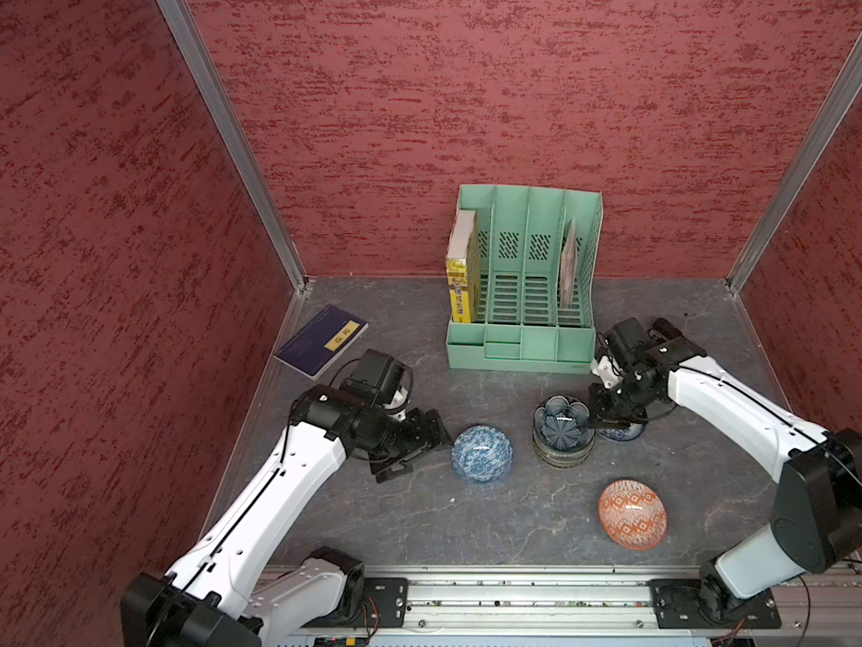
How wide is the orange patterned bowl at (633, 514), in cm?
12.2
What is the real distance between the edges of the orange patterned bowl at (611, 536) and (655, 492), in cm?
11.2
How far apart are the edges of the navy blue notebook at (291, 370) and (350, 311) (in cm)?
19.6
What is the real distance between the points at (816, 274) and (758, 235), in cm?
19.8
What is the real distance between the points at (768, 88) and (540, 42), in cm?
45.4
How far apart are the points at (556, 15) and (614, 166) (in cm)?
32.8
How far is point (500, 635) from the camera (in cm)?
72.9
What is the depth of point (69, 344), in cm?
59.8
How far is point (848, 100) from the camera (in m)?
0.873
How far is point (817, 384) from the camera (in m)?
0.967
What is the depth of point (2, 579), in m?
0.520
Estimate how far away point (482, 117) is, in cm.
92.4
